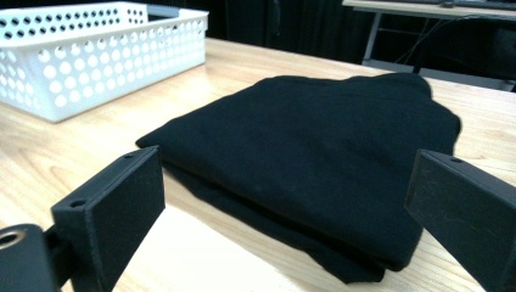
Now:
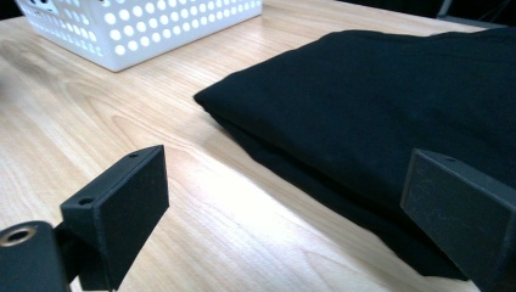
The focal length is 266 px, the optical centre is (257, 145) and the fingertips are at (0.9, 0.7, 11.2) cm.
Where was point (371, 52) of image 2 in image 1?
[298, 95]
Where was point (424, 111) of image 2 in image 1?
[337, 142]
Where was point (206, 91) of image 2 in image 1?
[148, 136]
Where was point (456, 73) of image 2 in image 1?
[363, 109]
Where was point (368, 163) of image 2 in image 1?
[290, 189]
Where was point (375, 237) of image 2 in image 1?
[306, 256]
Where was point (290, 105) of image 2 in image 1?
[225, 144]
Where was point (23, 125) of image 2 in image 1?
out of view
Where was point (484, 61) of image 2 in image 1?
[383, 99]
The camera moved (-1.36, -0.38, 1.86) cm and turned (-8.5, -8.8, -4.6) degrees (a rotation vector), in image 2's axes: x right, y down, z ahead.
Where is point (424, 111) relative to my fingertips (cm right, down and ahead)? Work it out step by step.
Same point in image 1: (337, 142)
Lens distortion: small
Corrected for the turn = (337, 142) rotated by (8.5, 8.8, 4.6) degrees = (387, 109)
Parallax in x = 387 - 424 = -37 px
Pixels from centre = 387 - 257 = 130 px
Depth = (focal length * move right - pixels from centre * move ahead) / parallax = (266 * (-1.36) - 130 * 1.86) / (-37) = (-361.76 - 241.8) / (-37) = -603.56 / (-37) = 16.3 cm
Right of the camera ≈ 10.4 cm
Down from the camera ≈ -2.1 cm
From the fingertips = (right, down, depth) - fingertips = (10.4, -2.1, 16.3) - (0.9, 0.7, 11.2) = (9.5, -2.8, 5.1) cm
Would the fingertips close on that exact spot? no
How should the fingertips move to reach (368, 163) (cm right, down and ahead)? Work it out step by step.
Same point in image 1: (290, 189)
Lens distortion: small
Corrected for the turn = (290, 189) rotated by (8.5, 8.8, 4.6) degrees = (330, 154)
Parallax in x = 330 - 368 = -38 px
Pixels from centre = 330 - 257 = 73 px
Depth = (focal length * move right - pixels from centre * move ahead) / parallax = (266 * (-1.36) - 73 * 1.86) / (-38) = (-361.76 - 135.78) / (-38) = -497.54 / (-38) = 13.1 cm
Right of the camera = (x - centre x) * depth / focal length = (368 - 257) * 13.1 / 266 = 5.5 cm
Down from the camera = (y - centre y) * depth / focal length = (163 - 145) * 13.1 / 266 = 0.9 cm
From the fingertips = (right, down, depth) - fingertips = (5.5, 0.9, 13.1) - (0.9, 0.7, 11.2) = (4.6, 0.2, 1.9) cm
Would the fingertips close on that exact spot? no
